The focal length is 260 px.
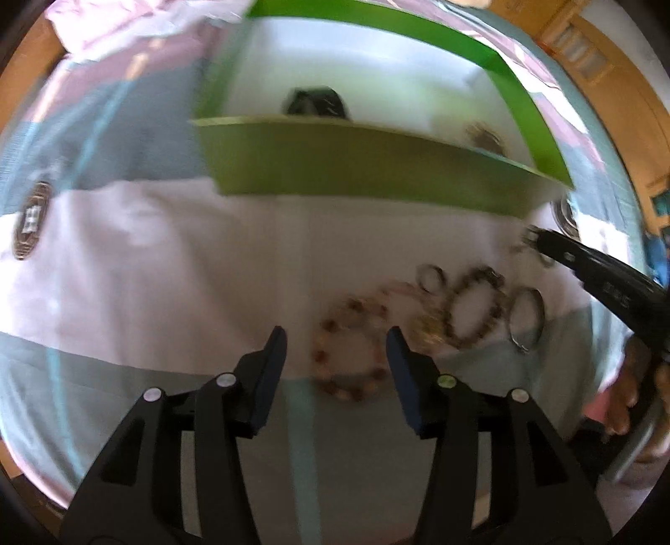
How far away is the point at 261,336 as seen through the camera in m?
0.14

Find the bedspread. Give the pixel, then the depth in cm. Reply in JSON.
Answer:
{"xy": [167, 260], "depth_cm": 13.7}

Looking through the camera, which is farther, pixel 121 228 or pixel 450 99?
pixel 450 99

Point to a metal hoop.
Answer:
[526,320]

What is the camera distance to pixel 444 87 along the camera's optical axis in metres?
0.23

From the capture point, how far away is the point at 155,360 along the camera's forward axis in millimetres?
123

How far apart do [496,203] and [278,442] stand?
0.24 meters

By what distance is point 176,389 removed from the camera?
0.401ft

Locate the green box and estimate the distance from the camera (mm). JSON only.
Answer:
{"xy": [377, 176], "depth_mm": 145}

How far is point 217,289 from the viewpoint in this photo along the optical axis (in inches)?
5.57

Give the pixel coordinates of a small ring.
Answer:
(432, 278)

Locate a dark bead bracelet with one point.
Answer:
(473, 310)

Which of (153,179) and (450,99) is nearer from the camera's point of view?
(153,179)

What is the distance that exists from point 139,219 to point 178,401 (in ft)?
0.43

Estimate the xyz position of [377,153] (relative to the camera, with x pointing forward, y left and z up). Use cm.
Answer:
(12.2, -2.2, 5.8)

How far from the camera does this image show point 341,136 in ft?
0.35

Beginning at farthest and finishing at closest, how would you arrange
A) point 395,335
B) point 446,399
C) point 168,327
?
1. point 168,327
2. point 395,335
3. point 446,399

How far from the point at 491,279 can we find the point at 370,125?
0.504ft

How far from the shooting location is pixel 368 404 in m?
0.14

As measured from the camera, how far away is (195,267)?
5.55 inches

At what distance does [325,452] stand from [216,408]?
0.352ft

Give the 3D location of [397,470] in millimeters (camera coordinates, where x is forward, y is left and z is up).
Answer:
(136, -44, -143)
